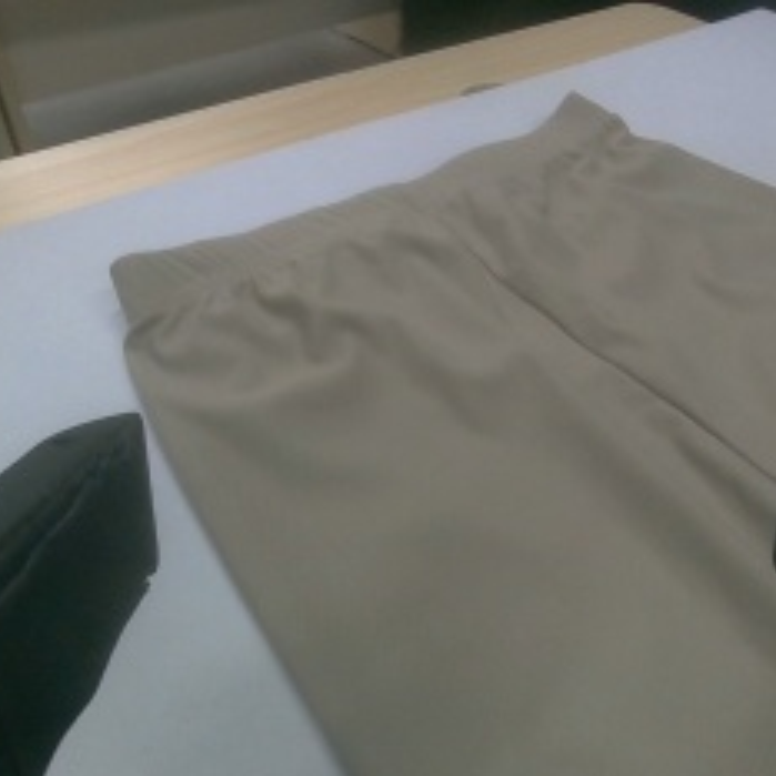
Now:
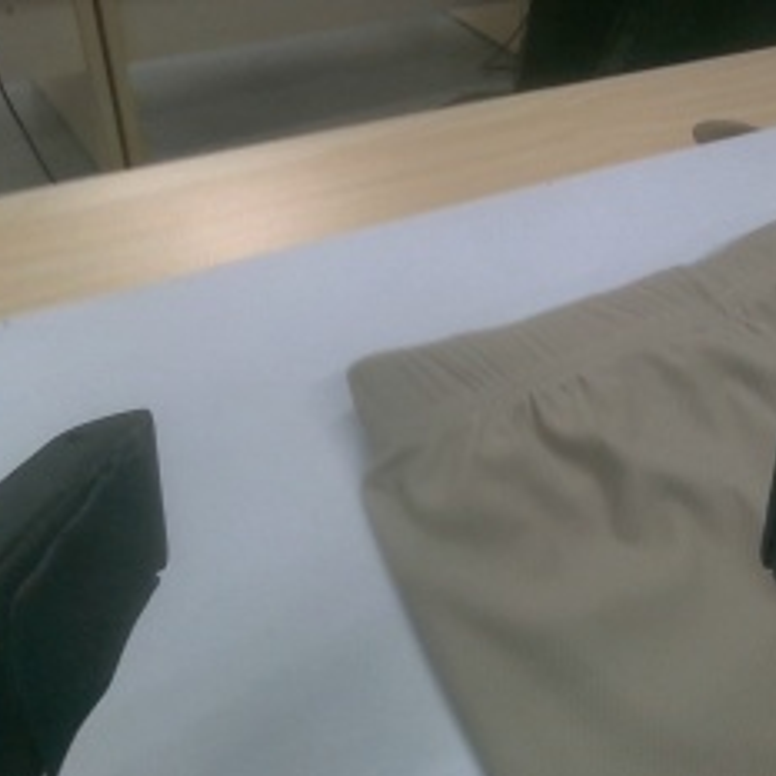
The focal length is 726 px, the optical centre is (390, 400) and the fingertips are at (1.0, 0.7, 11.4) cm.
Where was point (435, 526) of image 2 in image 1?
[175, 367]
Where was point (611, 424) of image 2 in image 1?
[311, 289]
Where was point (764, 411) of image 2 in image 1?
[434, 272]
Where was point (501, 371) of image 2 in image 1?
[229, 262]
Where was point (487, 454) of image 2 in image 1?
[212, 315]
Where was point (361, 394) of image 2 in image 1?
[119, 284]
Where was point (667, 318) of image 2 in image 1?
[370, 217]
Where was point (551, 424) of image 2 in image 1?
[263, 292]
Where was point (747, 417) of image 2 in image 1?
[421, 278]
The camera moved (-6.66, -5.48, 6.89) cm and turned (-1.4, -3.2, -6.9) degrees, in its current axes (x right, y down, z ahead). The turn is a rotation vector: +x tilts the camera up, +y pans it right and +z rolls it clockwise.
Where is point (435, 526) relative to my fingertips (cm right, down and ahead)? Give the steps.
Same point in image 1: (175, 367)
Lens distortion: small
Corrected for the turn = (175, 367) rotated by (1.4, 3.2, 6.9) degrees = (224, 327)
Parallax in x = 224 − 435 = -211 px
Pixels from centre = 224 − 390 = -166 px
Depth = (focal length × move right − pixels from centre × move ahead) ÷ parallax = (726 × (-6.66) − (-166) × 6.89) ÷ (-211) = (-4835.16 − (-1143.74)) ÷ (-211) = -3691.42 ÷ (-211) = 17.5 cm
Right of the camera = (x − centre x) × depth ÷ focal length = (435 − 390) × 17.5 ÷ 726 = 1.1 cm
Down from the camera = (y − centre y) × depth ÷ focal length = (526 − 400) × 17.5 ÷ 726 = 3.0 cm
Offset = (right, down, depth) − fingertips = (1.1, 3.0, 17.5) − (1.0, 0.7, 11.4) = (0.1, 2.3, 6.1) cm
If I closed now, would that point be between the fingertips? no
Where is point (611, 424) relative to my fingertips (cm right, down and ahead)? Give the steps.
Same point in image 1: (311, 289)
Lens distortion: small
Corrected for the turn = (311, 289) rotated by (1.4, 3.2, 6.9) degrees = (366, 265)
Parallax in x = 366 − 611 = -245 px
Pixels from centre = 366 − 390 = -24 px
Depth = (focal length × move right − pixels from centre × move ahead) ÷ parallax = (726 × (-6.66) − (-24) × 6.89) ÷ (-245) = (-4835.16 − (-165.36)) ÷ (-245) = -4669.8 ÷ (-245) = 19.1 cm
Right of the camera = (x − centre x) × depth ÷ focal length = (611 − 390) × 19.1 ÷ 726 = 5.8 cm
Down from the camera = (y − centre y) × depth ÷ focal length = (424 − 400) × 19.1 ÷ 726 = 0.6 cm
Offset = (right, down, depth) − fingertips = (5.8, 0.6, 19.1) − (1.0, 0.7, 11.4) = (4.8, -0.1, 7.7) cm
If I closed now, would that point be between the fingertips? no
